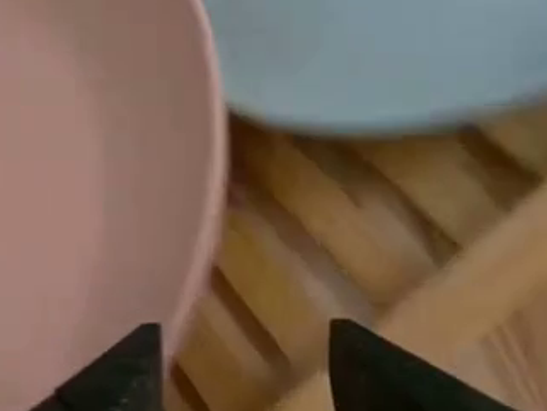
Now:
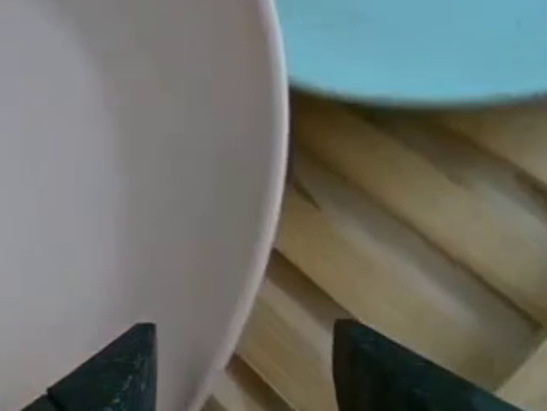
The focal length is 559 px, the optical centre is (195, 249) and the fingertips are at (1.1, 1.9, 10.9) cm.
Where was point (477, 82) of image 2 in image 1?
[383, 110]
